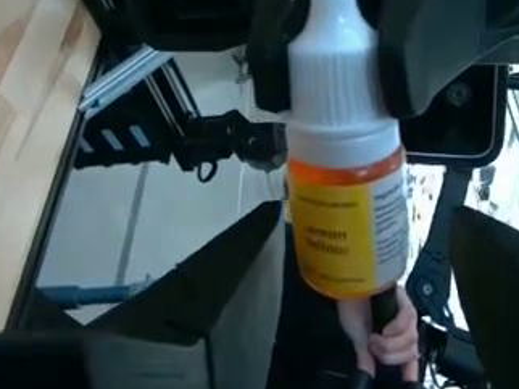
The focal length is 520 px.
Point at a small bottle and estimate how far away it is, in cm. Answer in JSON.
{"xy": [345, 155], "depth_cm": 7.2}
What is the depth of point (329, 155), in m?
0.07
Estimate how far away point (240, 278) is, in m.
0.07
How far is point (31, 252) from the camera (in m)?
0.43
